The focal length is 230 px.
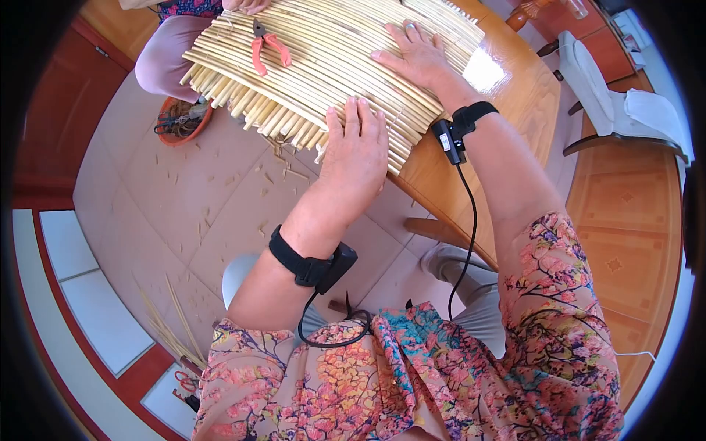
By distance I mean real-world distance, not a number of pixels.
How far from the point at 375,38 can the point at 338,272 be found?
1.209ft

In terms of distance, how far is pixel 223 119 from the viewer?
0.682m

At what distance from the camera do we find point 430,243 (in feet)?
2.603

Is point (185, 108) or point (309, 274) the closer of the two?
point (309, 274)

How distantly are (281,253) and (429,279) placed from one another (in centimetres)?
63.8

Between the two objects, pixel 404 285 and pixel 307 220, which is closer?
pixel 307 220

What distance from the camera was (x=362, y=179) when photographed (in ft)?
0.760

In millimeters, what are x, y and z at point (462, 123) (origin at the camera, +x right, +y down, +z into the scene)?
(134, -118, 241)

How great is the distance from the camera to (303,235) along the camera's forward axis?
0.223m

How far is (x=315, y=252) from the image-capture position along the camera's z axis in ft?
0.754

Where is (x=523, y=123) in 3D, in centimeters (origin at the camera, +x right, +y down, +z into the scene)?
(34.9, -19.4, 34.0)

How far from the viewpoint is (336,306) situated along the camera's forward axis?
74.8 cm

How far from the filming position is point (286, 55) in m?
0.249

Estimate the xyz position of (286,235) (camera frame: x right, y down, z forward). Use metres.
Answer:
(-0.071, 0.018, 0.229)

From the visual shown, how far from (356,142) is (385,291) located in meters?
0.657

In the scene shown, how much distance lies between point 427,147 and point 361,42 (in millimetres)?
202

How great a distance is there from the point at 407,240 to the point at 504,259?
1.984 feet

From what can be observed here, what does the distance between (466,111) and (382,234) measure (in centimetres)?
74.3

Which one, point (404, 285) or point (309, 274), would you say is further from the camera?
point (404, 285)

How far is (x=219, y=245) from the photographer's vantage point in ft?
2.305

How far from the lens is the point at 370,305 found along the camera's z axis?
0.765 metres
